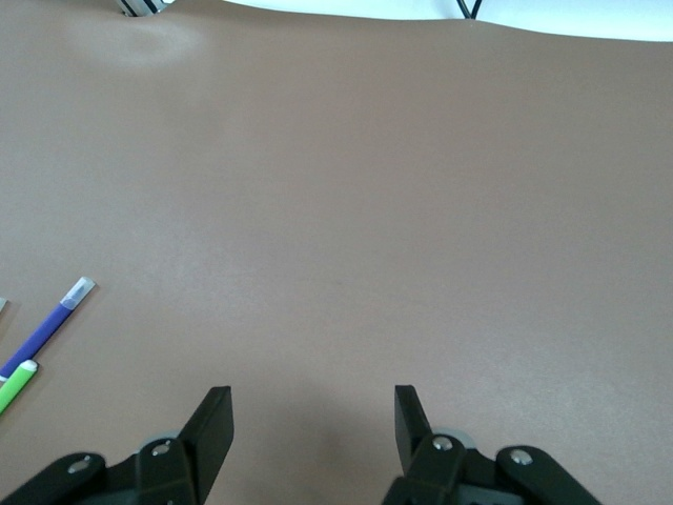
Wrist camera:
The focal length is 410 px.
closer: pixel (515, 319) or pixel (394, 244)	pixel (515, 319)
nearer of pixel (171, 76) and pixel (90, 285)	pixel (90, 285)
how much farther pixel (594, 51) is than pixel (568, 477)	29.0 cm
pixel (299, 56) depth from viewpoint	48.8 cm
